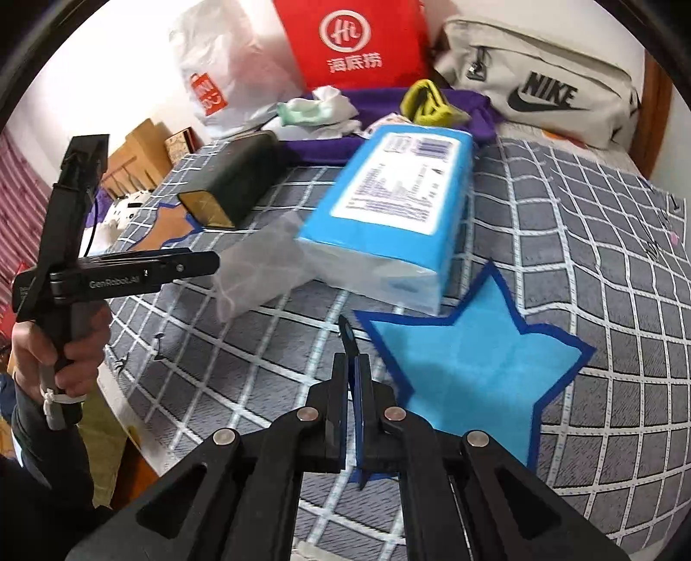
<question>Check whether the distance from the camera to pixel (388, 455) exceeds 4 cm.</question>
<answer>yes</answer>
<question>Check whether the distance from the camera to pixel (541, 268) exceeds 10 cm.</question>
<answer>yes</answer>
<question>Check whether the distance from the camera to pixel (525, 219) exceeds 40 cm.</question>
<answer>no</answer>
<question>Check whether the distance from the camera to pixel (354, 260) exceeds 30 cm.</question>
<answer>no</answer>
